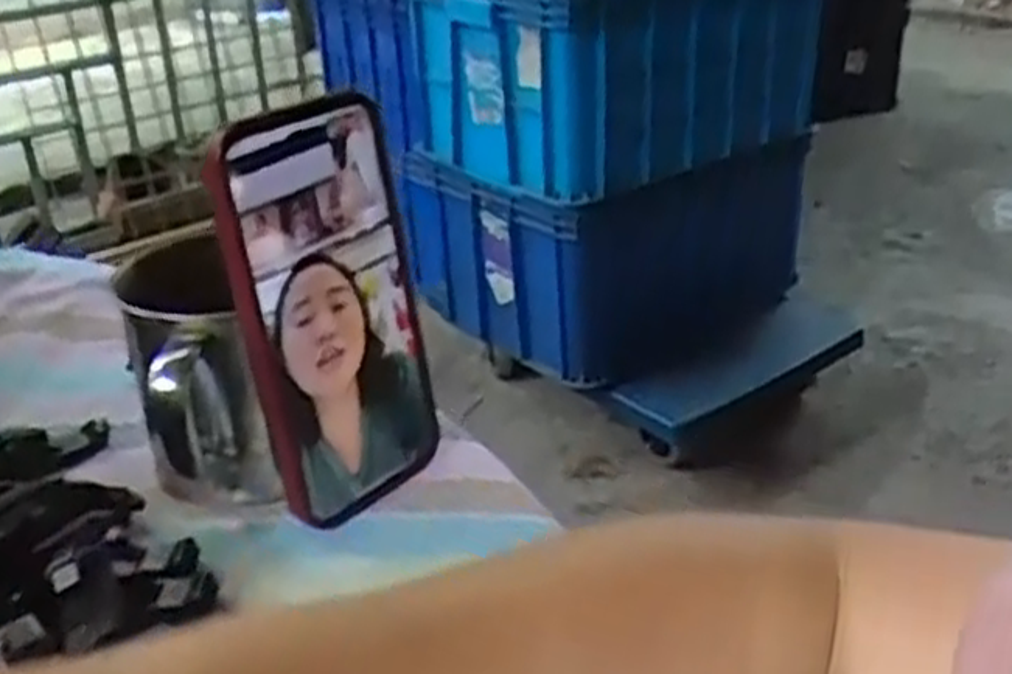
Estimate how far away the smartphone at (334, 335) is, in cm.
42.2
